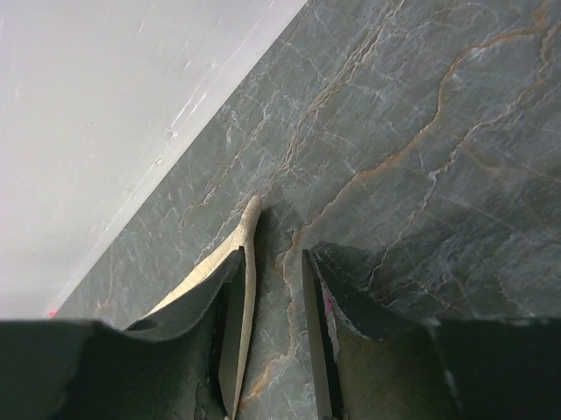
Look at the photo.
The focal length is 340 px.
**Can you tell how far the spot at pixel (x=472, y=151) is from the camera? In centimeters, please.**
10.8

**Between the spot at pixel (x=243, y=289) and the spot at pixel (x=213, y=45), what's closest to the camera?**
spot at pixel (x=243, y=289)

**Hey, which is nearer the camera, the spot at pixel (x=97, y=211) or the spot at pixel (x=102, y=254)?**
spot at pixel (x=97, y=211)

